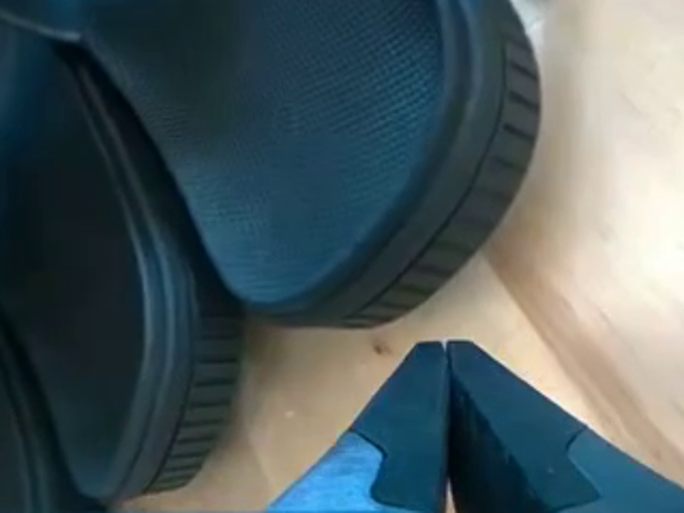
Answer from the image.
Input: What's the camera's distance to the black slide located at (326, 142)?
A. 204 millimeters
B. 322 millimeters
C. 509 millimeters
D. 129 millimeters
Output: D
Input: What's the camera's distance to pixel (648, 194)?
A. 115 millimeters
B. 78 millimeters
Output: A
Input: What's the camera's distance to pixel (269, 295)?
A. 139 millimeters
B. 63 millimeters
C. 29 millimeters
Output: A
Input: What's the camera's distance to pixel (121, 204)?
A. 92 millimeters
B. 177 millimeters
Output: B
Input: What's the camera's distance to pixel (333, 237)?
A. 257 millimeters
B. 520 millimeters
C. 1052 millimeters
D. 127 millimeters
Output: D
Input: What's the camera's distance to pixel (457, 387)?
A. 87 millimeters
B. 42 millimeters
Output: A
